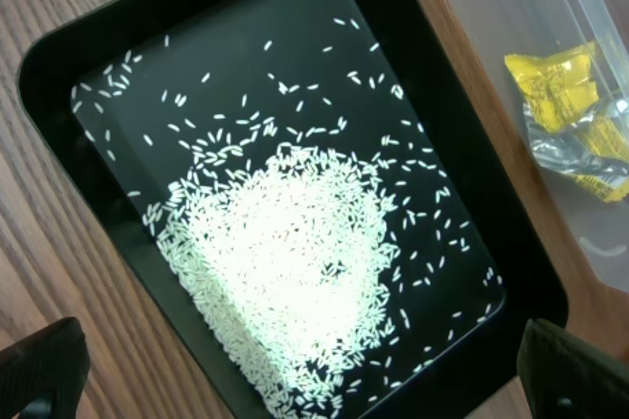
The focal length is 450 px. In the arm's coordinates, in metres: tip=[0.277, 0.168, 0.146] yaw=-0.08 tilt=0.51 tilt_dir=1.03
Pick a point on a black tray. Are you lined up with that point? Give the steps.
Black tray: pixel (237, 3)
Spot straight below the gripper: (236, 244)
Offset right in the picture: about -0.001 m
Offset up in the picture: about 0.131 m
Picture right, in the arm's axes = (cos(yaw), sin(yaw)) = (cos(-0.08), sin(-0.08)) = (0.997, -0.080)
Picture up, in the arm's axes = (-sin(yaw), cos(yaw)) = (0.080, 0.997)
Move = offset right * picture right + offset up * picture up = -0.001 * (0.997, -0.080) + 0.131 * (0.080, 0.997) = (0.009, 0.131) m
Target = tip + move = (0.277, 0.168) + (0.009, 0.131) = (0.286, 0.299) m
Length of the move = sqrt(0.009^2 + 0.131^2) = 0.131 m
Lined up (within 0.02 m)? 0.131 >= 0.02, so no
